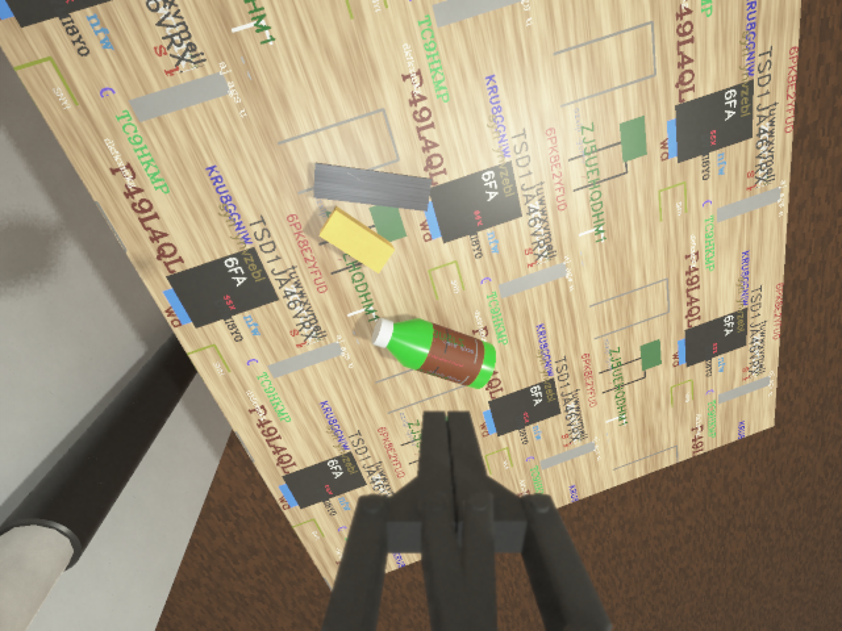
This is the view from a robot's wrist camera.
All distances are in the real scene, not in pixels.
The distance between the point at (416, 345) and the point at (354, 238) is 4.8 inches.
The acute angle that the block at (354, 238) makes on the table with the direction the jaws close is 36 degrees.
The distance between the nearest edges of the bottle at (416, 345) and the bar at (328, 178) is 4.4 inches.
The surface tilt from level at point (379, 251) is 1 degree.
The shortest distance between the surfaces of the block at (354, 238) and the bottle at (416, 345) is 2.0 inches.
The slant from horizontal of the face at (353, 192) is 0 degrees.
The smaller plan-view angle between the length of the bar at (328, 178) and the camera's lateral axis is 8 degrees.
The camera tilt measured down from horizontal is 66 degrees.
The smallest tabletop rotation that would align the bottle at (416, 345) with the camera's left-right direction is 24 degrees.
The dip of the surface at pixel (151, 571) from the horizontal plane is 90 degrees.
